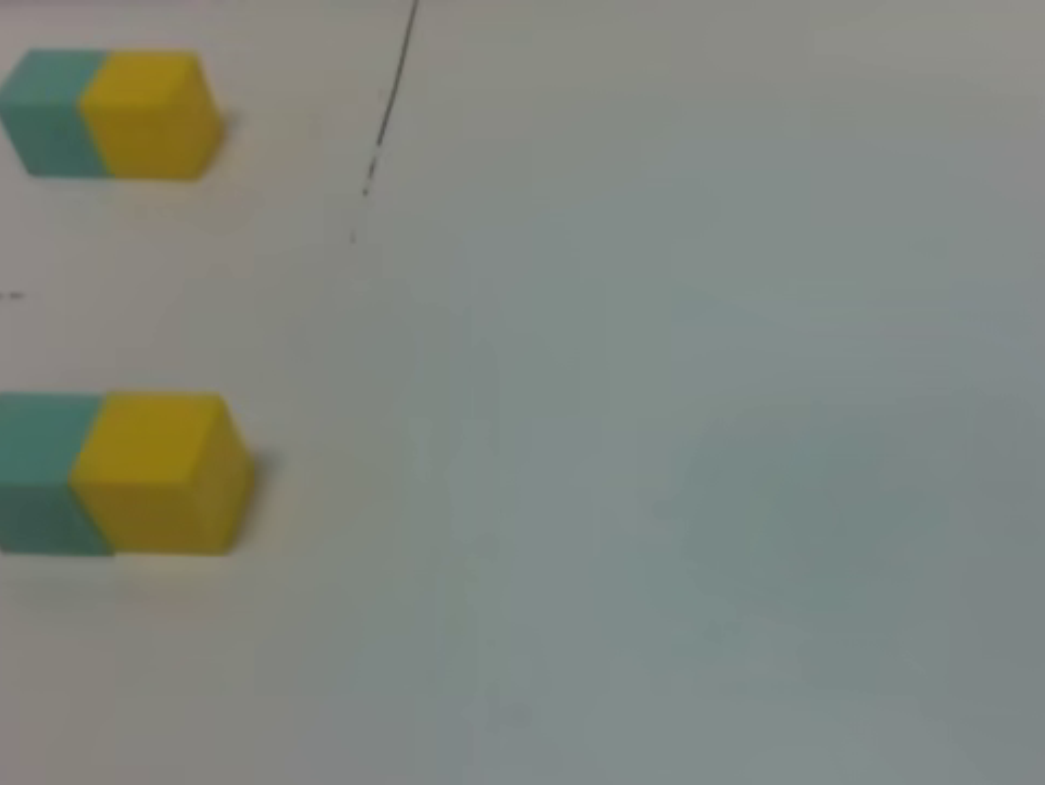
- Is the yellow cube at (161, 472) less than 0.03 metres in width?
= No.
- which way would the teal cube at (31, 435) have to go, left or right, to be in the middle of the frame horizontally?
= right
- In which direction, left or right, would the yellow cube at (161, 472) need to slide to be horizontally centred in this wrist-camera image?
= right
